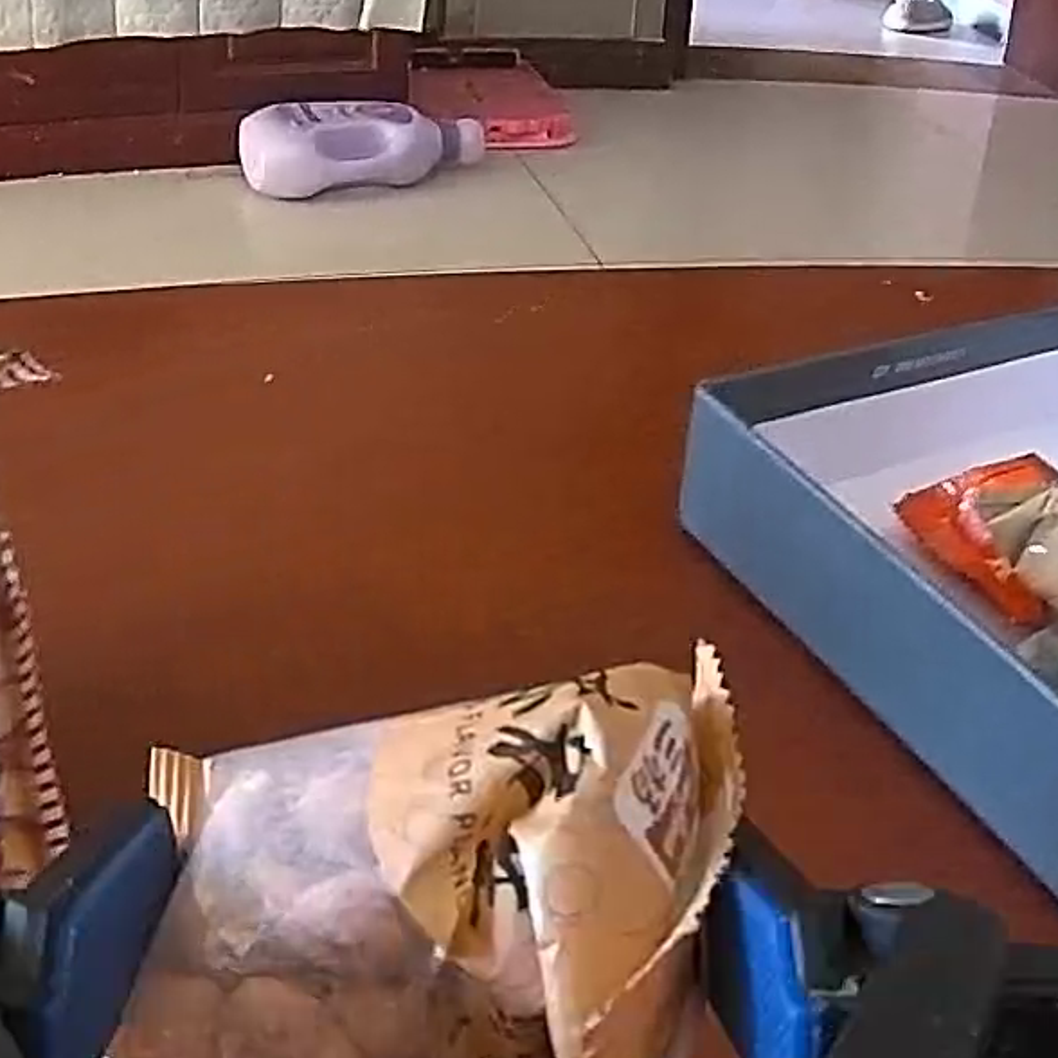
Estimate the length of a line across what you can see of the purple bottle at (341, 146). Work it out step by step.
Physical size ≈ 28.2 cm
Opposite edges: (237, 157), (450, 136)
Size in the image = √((450 - 237)² + (157 - 136)²) = 214 px
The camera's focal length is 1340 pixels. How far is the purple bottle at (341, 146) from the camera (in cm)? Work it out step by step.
Depth = focal length × physical size / size in the image = 1340 × 28.2 / 214 = 176.6 cm
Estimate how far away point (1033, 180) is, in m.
1.97
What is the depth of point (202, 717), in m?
0.28
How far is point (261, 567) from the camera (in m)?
0.32
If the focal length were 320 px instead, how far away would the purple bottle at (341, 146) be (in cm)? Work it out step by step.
Depth = focal length × physical size / size in the image = 320 × 28.2 / 214 = 42.2 cm
